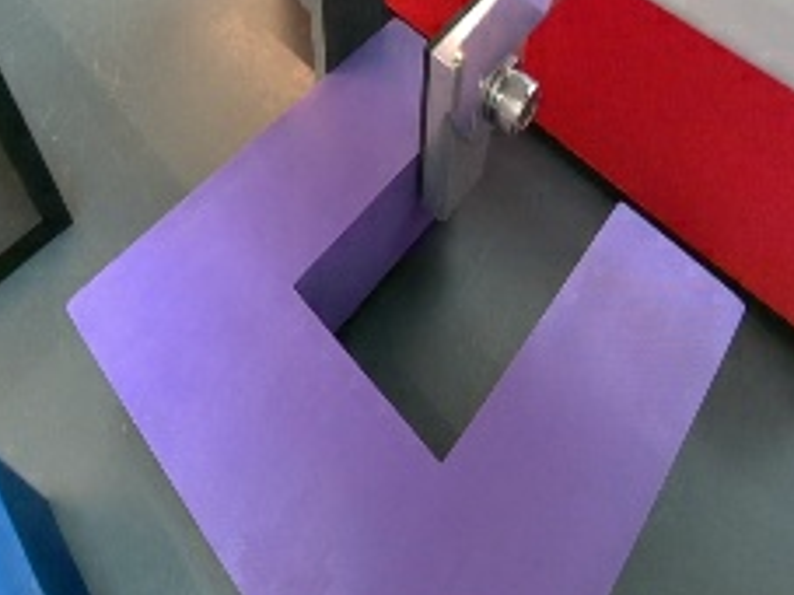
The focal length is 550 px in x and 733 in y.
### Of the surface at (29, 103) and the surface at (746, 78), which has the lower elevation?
surface at (29, 103)

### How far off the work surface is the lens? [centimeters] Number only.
13

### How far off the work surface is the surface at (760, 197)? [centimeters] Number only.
3

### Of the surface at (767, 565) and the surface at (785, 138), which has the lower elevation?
surface at (767, 565)

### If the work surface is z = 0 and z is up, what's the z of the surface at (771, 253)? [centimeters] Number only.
2

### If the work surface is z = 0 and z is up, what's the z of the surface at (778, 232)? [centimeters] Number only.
2

